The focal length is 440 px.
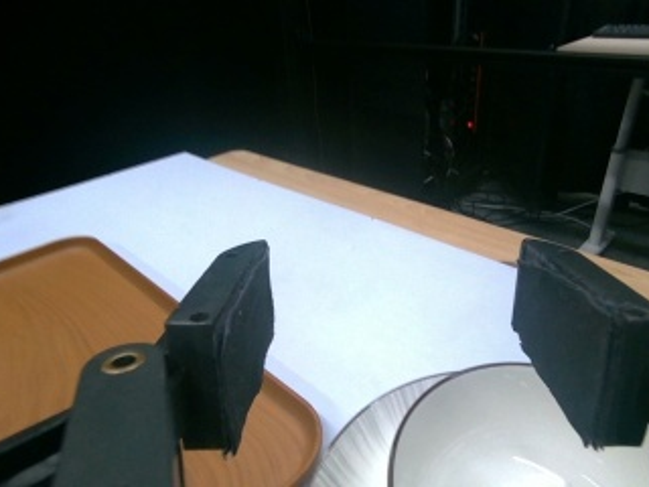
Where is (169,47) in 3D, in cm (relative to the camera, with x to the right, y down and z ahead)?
(-41.6, -52.8, 121.4)

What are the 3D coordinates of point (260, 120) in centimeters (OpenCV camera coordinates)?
(-21.4, -41.8, 151.9)

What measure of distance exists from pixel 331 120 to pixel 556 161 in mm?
913

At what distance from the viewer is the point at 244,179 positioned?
0.620 meters

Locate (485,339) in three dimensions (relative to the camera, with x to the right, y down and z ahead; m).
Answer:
(0.116, 0.069, 0.310)

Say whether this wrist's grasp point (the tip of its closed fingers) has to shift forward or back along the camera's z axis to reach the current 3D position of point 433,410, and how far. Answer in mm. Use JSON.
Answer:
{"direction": "forward", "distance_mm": 69}

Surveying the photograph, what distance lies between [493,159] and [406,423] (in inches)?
78.02

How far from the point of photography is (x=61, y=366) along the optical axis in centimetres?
31.8

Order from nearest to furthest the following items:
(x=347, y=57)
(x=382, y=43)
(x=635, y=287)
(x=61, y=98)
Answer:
1. (x=635, y=287)
2. (x=61, y=98)
3. (x=382, y=43)
4. (x=347, y=57)

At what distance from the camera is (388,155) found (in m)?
1.720

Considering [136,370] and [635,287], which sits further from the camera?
[635,287]

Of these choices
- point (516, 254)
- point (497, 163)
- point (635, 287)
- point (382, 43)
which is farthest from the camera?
point (497, 163)

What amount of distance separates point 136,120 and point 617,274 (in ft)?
3.793

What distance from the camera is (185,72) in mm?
1267

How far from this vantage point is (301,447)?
24.5 centimetres

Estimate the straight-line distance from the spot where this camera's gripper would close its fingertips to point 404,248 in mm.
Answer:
322

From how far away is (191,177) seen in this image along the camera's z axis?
637 millimetres

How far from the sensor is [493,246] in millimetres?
447

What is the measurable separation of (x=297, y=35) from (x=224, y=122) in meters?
0.400

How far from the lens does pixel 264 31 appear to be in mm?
1451

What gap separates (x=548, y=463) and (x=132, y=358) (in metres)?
0.189

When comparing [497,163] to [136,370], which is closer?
[136,370]

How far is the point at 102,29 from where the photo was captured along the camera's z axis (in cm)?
107.8

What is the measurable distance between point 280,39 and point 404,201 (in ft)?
3.835

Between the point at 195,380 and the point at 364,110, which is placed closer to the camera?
the point at 195,380

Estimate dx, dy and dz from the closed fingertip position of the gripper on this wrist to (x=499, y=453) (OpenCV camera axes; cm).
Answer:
(5.9, 8.4, 7.3)

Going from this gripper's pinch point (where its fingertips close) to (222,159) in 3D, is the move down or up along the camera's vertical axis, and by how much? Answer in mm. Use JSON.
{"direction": "up", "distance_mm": 150}
